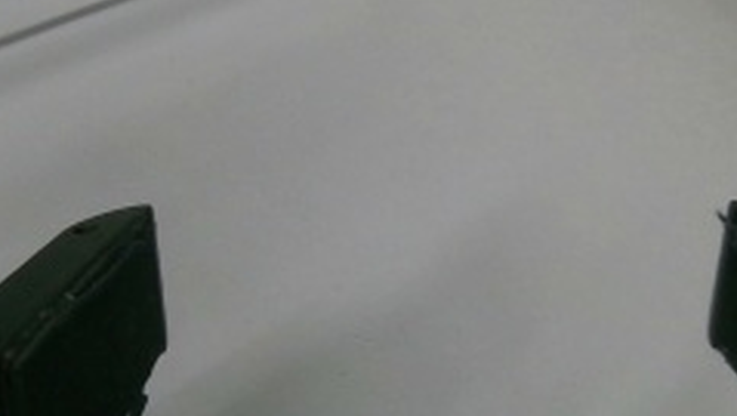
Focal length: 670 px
**Question:** What's the distance from my viewpoint to pixel [272, 174]?
[a] 6 inches
[b] 2 inches
[c] 4 inches
**Answer:** a

**Question:** Find the depth of pixel [84, 161].
[a] 6 inches
[b] 13 inches
**Answer:** a

**Question:** please estimate depth for pixel [439, 257]
[a] 6 inches
[b] 3 inches
[c] 1 inch
[d] 12 inches
**Answer:** a

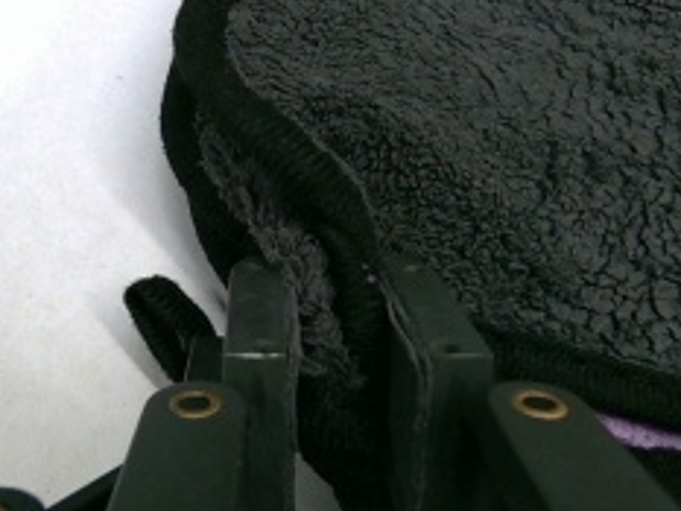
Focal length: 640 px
**Question:** What's the distance from my viewpoint to pixel [296, 310]? [inches]
**Answer:** 3 inches.

**Question:** Find the depth of pixel [16, 287].
[a] 3 inches
[b] 4 inches
[c] 2 inches
**Answer:** b

**Question:** please estimate depth for pixel [48, 456]
[a] 8 inches
[b] 2 inches
[c] 4 inches
**Answer:** c

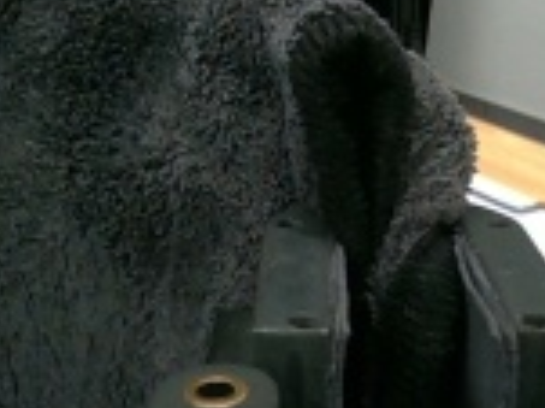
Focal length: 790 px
**Question:** What's the distance from my viewpoint to pixel [503, 160]?
[a] 42 inches
[b] 22 inches
[c] 78 inches
**Answer:** b

**Question:** Find the depth of pixel [81, 120].
[a] 6 inches
[b] 10 inches
**Answer:** a

**Question:** please estimate depth for pixel [189, 250]
[a] 2 inches
[b] 5 inches
**Answer:** b

